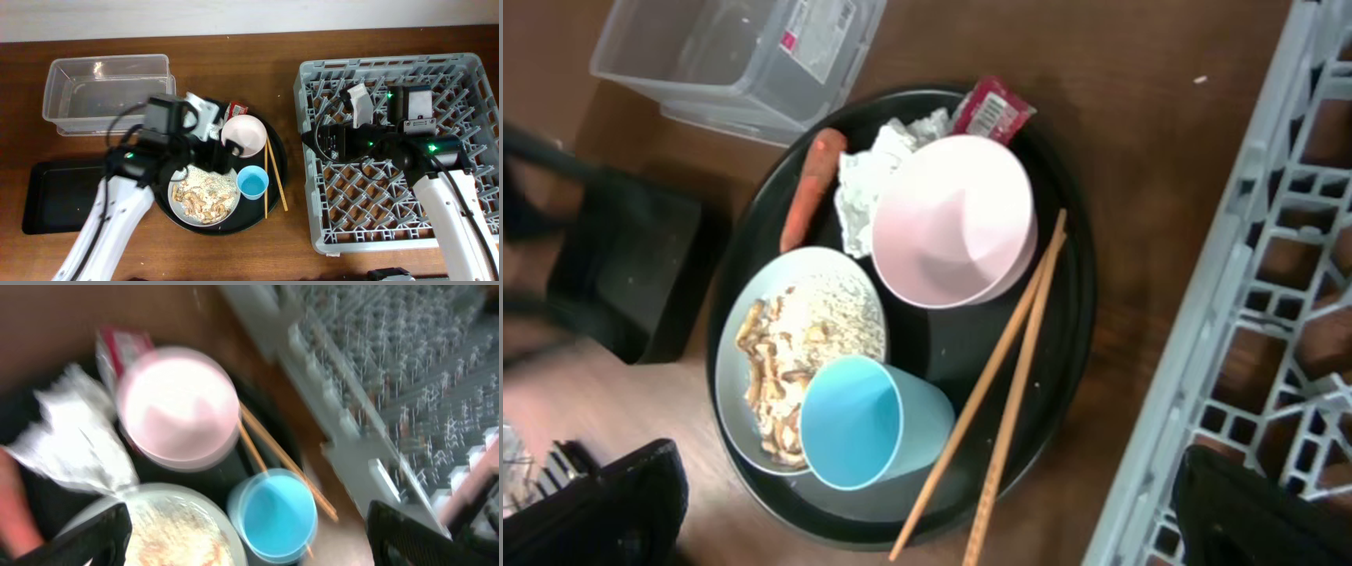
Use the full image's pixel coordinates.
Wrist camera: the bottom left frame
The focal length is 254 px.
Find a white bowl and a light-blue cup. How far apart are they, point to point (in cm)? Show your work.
White bowl: at (178, 406), depth ≈ 30.4 cm
Light-blue cup: at (272, 514), depth ≈ 26.7 cm
Offset across the image ≈ 16.0 cm
Depth offset = 30.4 - 26.7 = 3.7 cm
Total distance = √(offset across the image² + depth offset²) = √(16.0² + 3.7²) = 16.4 cm
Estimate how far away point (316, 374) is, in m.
0.317
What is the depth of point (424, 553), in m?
0.065
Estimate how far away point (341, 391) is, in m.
0.305
